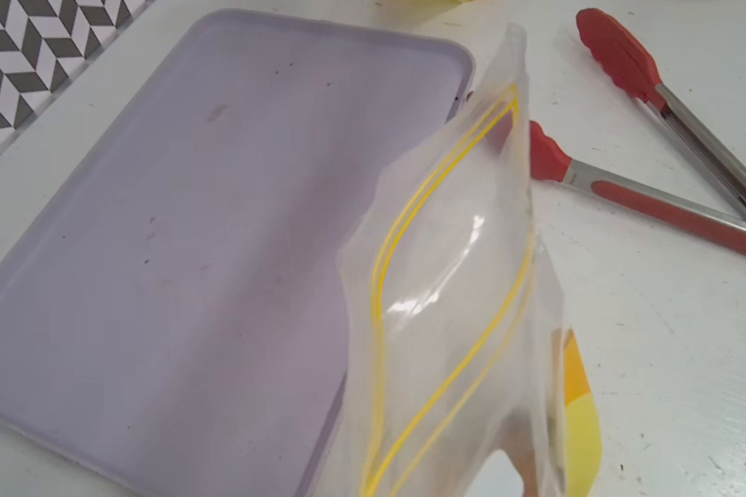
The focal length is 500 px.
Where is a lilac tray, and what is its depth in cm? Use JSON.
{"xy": [147, 342], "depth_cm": 32.5}
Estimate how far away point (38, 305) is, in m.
0.354
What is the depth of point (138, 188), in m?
0.395
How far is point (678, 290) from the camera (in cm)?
29.8
